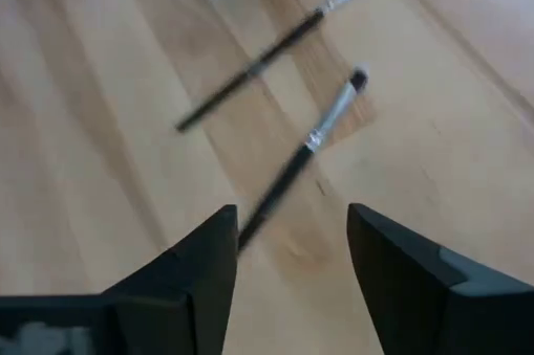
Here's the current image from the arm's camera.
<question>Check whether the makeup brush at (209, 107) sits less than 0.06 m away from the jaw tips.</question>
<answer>No.</answer>
